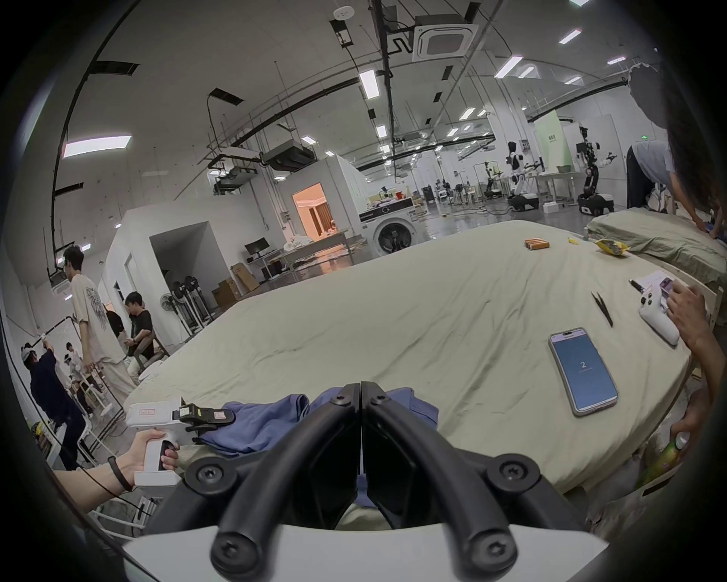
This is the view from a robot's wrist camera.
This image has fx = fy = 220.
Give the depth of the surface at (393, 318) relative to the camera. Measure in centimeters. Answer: It's 52.6 cm away.
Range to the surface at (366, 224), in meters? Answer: Maybe 2.184 m.
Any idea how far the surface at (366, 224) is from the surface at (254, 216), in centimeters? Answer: Roughly 589.4 cm in a straight line.
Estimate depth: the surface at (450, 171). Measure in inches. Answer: 277.5 in from the camera.
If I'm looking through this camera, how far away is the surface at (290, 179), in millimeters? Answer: Maybe 6570 mm.
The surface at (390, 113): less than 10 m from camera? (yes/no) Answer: yes
